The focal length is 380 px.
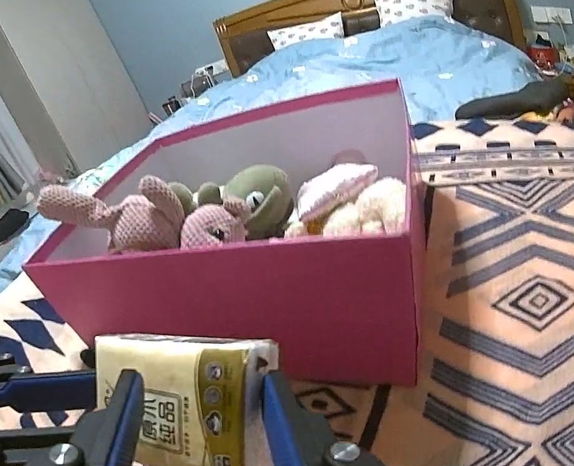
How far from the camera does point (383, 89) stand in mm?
333

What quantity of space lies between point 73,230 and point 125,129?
2746mm

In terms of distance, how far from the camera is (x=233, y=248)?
177 mm

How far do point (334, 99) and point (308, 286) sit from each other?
0.781ft

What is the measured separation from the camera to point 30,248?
95.8cm

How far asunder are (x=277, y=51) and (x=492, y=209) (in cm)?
186.9

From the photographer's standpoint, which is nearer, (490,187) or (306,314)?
(306,314)

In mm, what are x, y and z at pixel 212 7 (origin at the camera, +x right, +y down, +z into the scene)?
(-398, -1518, 2198)

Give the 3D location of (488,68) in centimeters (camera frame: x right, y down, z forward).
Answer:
(72.8, -58.0, 111.4)

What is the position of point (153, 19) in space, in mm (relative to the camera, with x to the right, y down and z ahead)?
(-862, -1603, 2374)

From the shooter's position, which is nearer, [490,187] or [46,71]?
[490,187]

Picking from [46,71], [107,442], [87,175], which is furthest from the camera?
[46,71]

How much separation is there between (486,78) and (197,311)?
47.95 inches

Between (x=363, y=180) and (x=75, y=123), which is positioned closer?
(x=363, y=180)

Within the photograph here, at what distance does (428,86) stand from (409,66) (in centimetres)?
27.7

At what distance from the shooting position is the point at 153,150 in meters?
0.436

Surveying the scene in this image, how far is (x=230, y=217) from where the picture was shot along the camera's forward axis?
1.020 feet

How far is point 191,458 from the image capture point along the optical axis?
0.111 m

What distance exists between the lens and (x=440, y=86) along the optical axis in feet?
3.651

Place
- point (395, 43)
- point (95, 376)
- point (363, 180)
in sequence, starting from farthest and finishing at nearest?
point (395, 43)
point (363, 180)
point (95, 376)

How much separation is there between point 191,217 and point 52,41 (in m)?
2.755

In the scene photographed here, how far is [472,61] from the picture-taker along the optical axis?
123.3 centimetres

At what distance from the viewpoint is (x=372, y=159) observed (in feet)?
1.258
